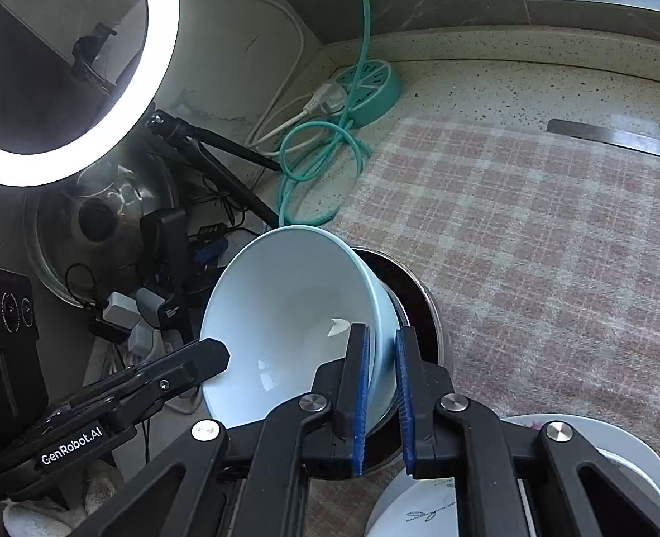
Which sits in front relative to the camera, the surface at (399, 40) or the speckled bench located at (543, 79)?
The speckled bench located at (543, 79) is the nearer one.

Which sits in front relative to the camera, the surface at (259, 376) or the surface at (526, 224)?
The surface at (259, 376) is the nearer one.

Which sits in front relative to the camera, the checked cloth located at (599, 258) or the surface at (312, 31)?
The checked cloth located at (599, 258) is the nearer one.

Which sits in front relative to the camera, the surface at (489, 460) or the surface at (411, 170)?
The surface at (489, 460) is the nearer one.

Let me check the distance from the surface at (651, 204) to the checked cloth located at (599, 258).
2.6 inches or so.

